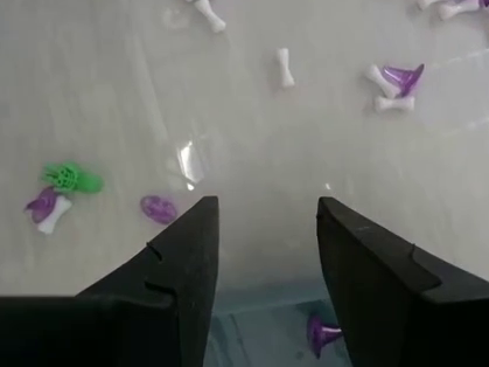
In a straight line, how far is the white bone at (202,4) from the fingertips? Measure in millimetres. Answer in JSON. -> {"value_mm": 179}
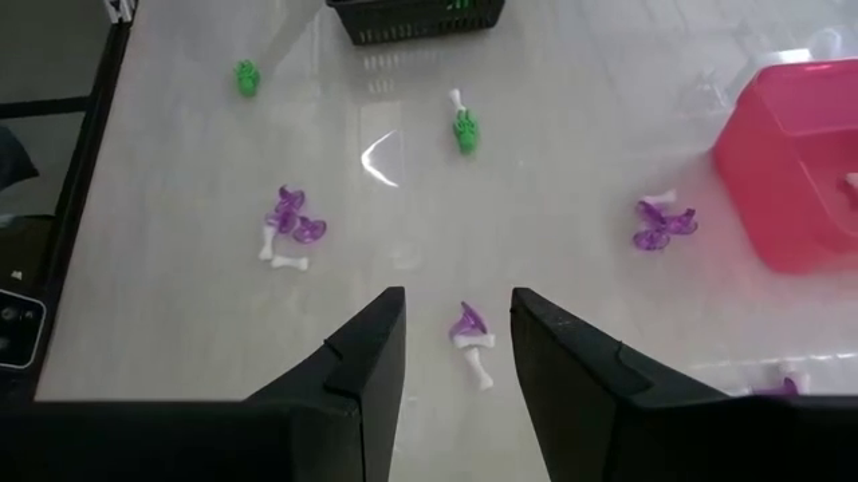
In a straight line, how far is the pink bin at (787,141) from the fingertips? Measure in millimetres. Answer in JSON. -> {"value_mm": 253}
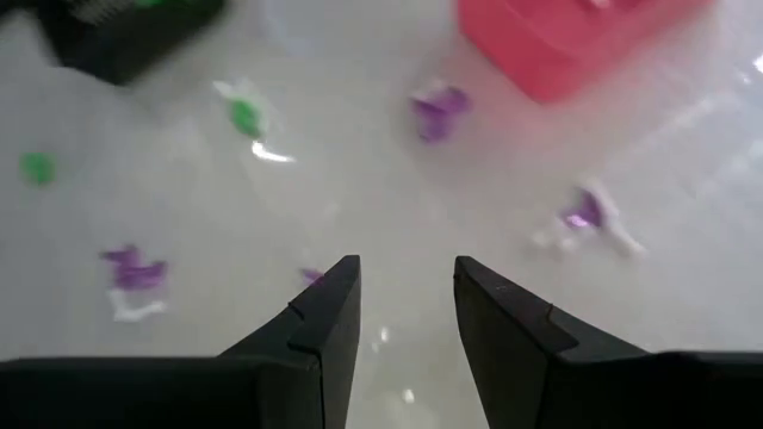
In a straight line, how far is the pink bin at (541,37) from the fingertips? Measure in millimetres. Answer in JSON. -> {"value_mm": 177}
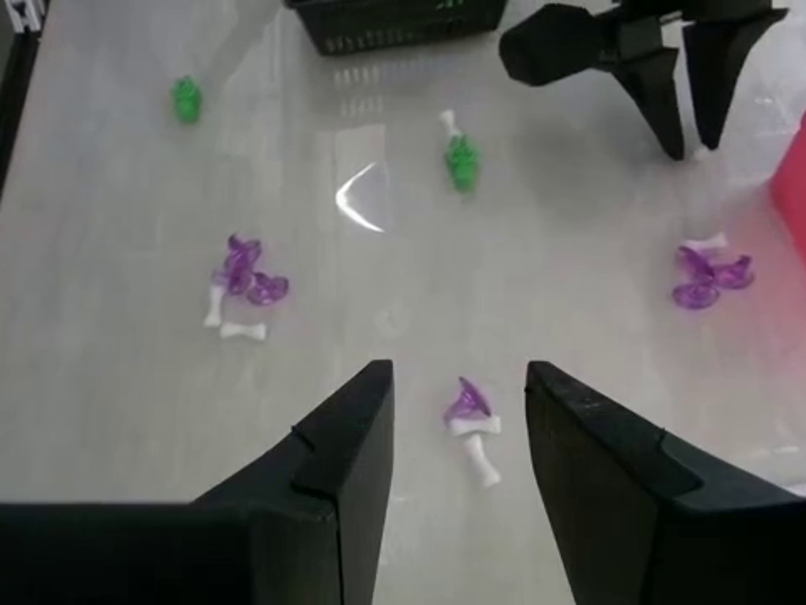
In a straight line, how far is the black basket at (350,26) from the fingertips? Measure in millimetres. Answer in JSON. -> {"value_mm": 327}
